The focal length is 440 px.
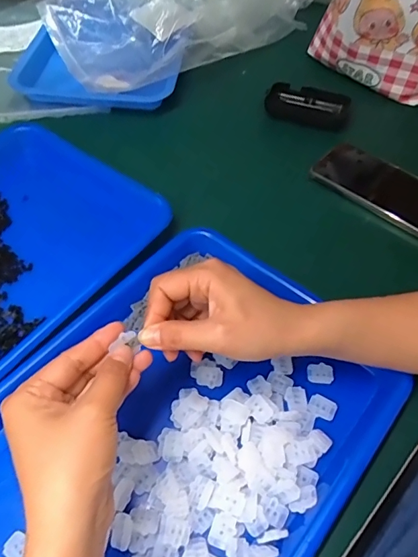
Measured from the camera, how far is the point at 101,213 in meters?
0.462

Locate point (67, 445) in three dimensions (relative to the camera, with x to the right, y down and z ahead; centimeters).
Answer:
(-7.5, 8.9, 23.4)

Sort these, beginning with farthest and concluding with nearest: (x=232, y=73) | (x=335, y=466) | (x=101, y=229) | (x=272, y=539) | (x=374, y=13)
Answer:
(x=232, y=73) → (x=374, y=13) → (x=101, y=229) → (x=335, y=466) → (x=272, y=539)

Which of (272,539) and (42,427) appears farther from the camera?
(272,539)

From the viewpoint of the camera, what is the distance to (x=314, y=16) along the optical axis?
0.698 meters

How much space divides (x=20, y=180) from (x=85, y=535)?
393mm

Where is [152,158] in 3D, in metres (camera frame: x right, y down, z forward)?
(-0.078, -0.168, 0.614)

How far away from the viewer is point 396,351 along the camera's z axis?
1.065 feet

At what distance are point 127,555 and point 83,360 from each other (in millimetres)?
137

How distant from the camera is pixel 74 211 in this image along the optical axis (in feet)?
1.529

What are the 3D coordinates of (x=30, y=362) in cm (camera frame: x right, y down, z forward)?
(-15.4, 7.2, 38.0)

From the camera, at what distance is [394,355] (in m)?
0.327

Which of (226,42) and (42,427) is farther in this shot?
(226,42)

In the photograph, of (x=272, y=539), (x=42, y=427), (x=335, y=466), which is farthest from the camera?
(x=335, y=466)

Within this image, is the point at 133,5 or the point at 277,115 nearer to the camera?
the point at 277,115

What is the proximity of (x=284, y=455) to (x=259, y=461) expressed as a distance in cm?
2.0

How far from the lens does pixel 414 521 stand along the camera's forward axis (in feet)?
1.438

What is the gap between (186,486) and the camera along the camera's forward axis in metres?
0.319

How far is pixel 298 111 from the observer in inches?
22.83

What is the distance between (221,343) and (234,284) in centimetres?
4.0

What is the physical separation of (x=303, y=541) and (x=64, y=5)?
2.447 feet

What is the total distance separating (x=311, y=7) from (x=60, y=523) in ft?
2.564

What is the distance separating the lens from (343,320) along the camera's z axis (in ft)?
1.016
